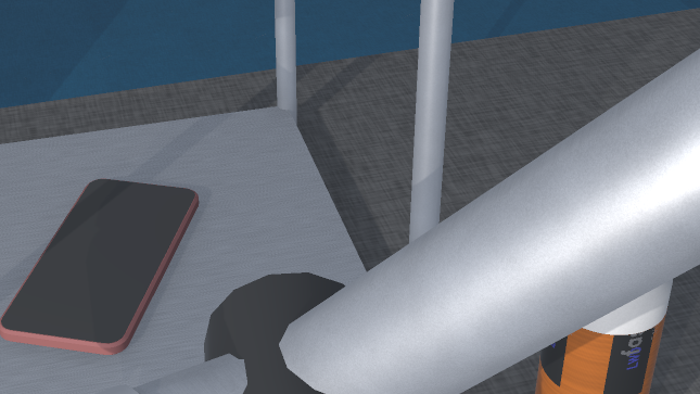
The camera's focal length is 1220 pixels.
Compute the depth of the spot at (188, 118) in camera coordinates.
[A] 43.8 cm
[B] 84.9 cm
B
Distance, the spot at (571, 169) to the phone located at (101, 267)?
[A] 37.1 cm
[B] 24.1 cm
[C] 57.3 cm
A
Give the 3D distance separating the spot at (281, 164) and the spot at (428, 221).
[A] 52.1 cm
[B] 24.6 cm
B
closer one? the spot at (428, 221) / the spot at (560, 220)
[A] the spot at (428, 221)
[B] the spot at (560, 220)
B
